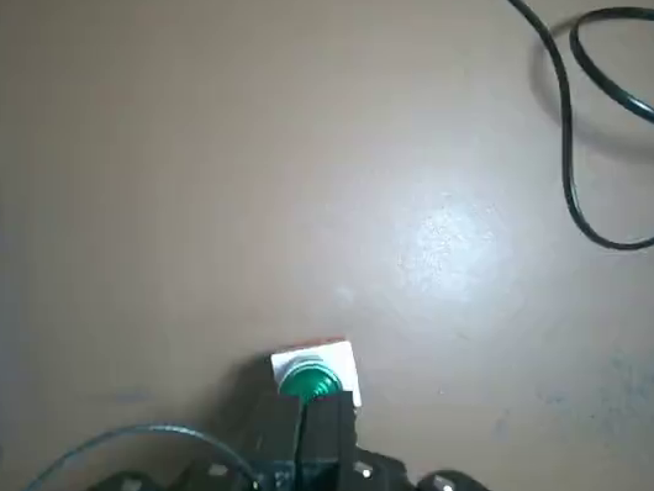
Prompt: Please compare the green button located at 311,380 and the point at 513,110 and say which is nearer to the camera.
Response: the green button located at 311,380

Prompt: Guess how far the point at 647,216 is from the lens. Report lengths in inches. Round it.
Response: approximately 10 inches

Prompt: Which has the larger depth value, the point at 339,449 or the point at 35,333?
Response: the point at 35,333

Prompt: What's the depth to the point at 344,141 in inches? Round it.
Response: approximately 10 inches

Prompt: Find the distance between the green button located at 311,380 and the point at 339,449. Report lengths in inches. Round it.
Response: approximately 3 inches

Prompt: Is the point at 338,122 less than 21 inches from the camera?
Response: yes

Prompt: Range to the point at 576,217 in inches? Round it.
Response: approximately 10 inches

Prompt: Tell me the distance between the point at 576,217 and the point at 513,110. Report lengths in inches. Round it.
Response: approximately 3 inches

